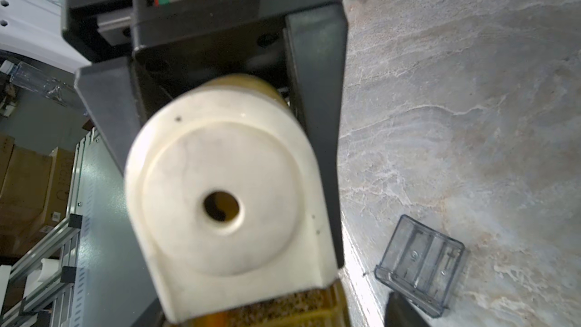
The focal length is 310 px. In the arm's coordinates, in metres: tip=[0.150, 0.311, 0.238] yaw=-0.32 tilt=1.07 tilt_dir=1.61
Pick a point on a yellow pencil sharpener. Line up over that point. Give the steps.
Yellow pencil sharpener: at (226, 200)
Spot straight below the gripper: (287, 307)
Offset right in the image ≈ 0.009 m, ignoring height (the point only appears left of the landing spot because of the viewpoint)
Offset up in the image ≈ 0.020 m
Image right, in the arm's axes = (cos(yaw), sin(yaw)) = (cos(-0.32), sin(-0.32)) = (0.949, -0.315)
Image up, in the arm's axes = (-sin(yaw), cos(yaw)) = (0.315, 0.949)
Move = offset right * image right + offset up * image up = 0.009 * (0.949, -0.315) + 0.020 * (0.315, 0.949) = (0.015, 0.016) m
Goal = tip + move = (0.150, 0.311) + (0.015, 0.016) = (0.165, 0.327) m
Length of the move = sqrt(0.015^2 + 0.016^2) = 0.022 m
Lined up to begin with (within 0.02 m)? 0.022 >= 0.02, so no
